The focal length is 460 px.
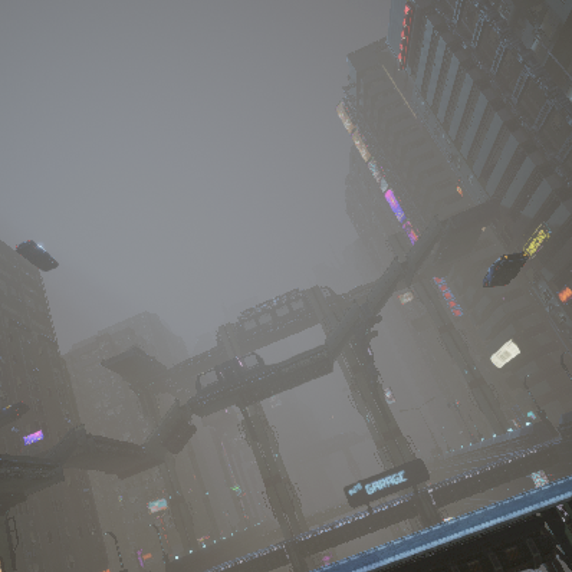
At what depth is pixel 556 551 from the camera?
53.9 ft

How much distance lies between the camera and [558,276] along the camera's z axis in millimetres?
52285

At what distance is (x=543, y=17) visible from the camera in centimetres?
4725

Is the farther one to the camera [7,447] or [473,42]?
[473,42]

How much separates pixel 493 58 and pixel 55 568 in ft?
231

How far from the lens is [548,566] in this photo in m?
17.5

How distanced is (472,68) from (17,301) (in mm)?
61481

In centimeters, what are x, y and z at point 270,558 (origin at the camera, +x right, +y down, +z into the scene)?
(-150, 2714, 4196)

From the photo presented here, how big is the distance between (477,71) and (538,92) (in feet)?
23.1

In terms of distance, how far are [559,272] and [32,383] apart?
6014 centimetres

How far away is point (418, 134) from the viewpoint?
84.3m

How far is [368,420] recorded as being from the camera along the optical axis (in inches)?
2591

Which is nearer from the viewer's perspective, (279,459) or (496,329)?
(279,459)

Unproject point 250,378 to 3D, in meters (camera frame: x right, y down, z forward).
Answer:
(-4.32, 11.34, 53.18)

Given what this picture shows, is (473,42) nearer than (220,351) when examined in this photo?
Yes

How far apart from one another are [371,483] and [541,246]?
102 ft

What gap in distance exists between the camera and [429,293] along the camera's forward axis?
7304 cm

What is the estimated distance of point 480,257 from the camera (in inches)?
2899

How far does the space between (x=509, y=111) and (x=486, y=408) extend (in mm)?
37229

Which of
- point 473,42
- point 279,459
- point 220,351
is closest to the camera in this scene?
point 473,42

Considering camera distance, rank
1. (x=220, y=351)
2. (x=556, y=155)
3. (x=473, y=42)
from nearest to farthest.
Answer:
(x=556, y=155) → (x=473, y=42) → (x=220, y=351)

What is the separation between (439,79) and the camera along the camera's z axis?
202 ft

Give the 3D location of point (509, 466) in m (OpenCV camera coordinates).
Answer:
(20.76, 17.25, 43.02)
